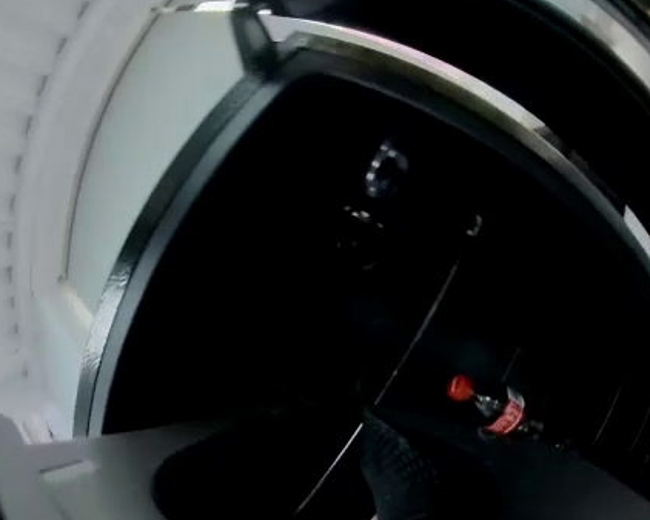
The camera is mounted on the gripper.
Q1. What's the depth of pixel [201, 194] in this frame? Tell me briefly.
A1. 0.099 metres or so.

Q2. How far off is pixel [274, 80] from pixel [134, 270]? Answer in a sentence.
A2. I'd say 0.117 metres.

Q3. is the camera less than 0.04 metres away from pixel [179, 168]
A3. nope

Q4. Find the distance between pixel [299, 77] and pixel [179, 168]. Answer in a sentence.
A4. My estimate is 0.076 metres.

